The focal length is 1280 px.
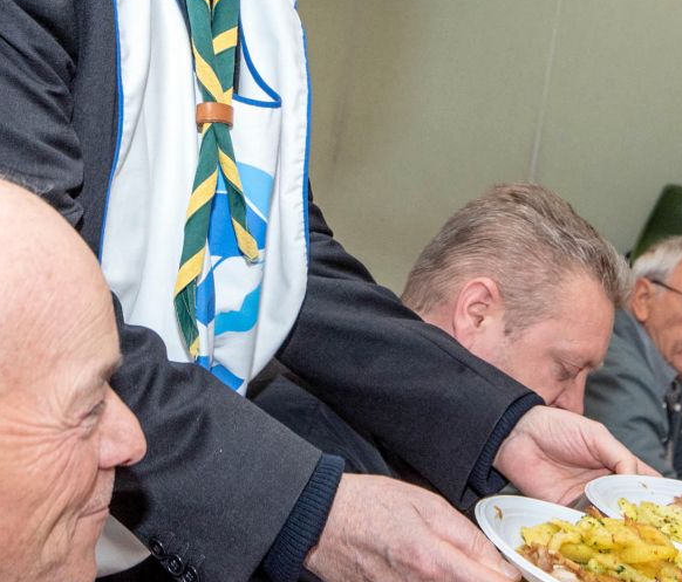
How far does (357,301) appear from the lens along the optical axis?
1558 mm

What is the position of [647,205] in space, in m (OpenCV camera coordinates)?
(1.47, -0.41, 6.09)

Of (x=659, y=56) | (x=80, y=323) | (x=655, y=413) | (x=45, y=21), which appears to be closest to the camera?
(x=80, y=323)

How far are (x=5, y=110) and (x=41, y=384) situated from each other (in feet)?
0.91

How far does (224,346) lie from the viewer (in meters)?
1.40

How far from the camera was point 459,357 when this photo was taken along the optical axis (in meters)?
1.53

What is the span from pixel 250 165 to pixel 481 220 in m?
0.64

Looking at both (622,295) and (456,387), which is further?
(622,295)

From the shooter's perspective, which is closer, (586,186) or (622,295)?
(622,295)

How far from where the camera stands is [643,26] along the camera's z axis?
19.8 ft

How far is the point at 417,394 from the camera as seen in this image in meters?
1.51

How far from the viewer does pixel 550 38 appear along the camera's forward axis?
20.1 ft

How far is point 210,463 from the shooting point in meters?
1.07

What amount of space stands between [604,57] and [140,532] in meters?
5.36

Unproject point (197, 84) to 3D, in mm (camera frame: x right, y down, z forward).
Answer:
(-147, -211, 1299)

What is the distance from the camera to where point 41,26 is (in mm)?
1080

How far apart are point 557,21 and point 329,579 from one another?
536cm

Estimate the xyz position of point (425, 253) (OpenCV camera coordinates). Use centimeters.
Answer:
(13, -6, 199)

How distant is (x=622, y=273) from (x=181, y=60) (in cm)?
95

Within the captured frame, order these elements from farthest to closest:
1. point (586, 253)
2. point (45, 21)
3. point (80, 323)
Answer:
point (586, 253) > point (45, 21) > point (80, 323)

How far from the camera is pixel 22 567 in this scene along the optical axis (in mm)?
876

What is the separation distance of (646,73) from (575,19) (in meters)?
0.43

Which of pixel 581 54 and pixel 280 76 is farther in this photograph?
pixel 581 54
